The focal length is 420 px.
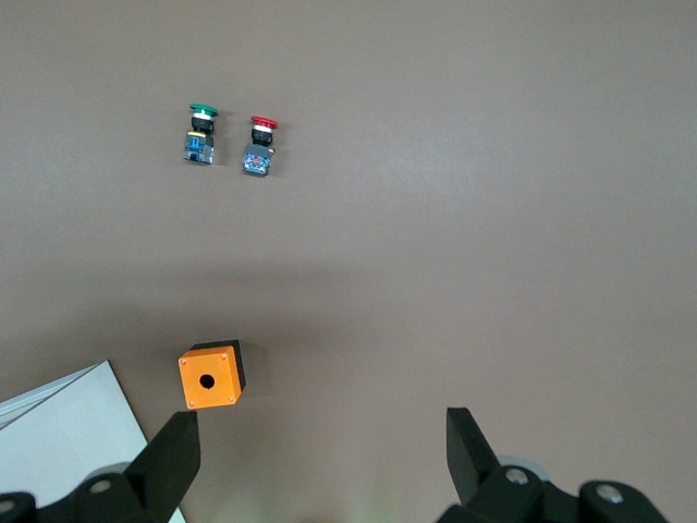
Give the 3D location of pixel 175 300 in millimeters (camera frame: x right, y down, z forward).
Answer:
(-272, 57, 652)

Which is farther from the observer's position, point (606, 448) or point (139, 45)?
point (606, 448)

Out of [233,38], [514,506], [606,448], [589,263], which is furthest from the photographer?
[606,448]

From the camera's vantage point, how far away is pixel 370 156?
62.1 centimetres

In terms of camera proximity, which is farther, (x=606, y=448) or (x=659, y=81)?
(x=606, y=448)

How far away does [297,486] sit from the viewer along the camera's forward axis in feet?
2.288

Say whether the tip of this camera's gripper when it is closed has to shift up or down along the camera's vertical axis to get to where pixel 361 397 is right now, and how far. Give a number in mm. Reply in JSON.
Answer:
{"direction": "down", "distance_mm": 155}

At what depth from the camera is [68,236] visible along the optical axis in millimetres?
638

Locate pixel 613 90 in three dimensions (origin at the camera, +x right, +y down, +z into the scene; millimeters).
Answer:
(382, -250, 606)

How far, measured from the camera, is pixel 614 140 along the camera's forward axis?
61.6cm

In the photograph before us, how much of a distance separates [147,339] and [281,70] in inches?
18.05

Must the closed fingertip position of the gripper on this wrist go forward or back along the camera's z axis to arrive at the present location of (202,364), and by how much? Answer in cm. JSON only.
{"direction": "forward", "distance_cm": 43.7}

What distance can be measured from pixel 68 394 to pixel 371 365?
16.64 inches

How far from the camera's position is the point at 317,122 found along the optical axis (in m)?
0.614

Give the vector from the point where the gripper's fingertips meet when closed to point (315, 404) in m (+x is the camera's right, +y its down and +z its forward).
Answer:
(-0.047, 0.168, 0.513)

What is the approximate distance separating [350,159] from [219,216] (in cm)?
21.3

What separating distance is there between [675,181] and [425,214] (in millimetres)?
377

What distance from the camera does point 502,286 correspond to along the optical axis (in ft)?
2.126

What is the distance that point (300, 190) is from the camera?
62.8 cm

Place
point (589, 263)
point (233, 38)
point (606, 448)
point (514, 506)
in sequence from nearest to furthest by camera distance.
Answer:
1. point (514, 506)
2. point (233, 38)
3. point (589, 263)
4. point (606, 448)

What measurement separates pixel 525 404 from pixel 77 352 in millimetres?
721

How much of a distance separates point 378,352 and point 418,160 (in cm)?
30.0

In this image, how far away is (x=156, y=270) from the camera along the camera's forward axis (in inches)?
25.41

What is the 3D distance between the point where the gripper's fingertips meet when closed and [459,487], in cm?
5.5

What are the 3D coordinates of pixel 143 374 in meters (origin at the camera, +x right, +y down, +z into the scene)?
(-0.332, 0.177, 0.669)

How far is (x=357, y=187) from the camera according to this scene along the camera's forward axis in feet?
2.059
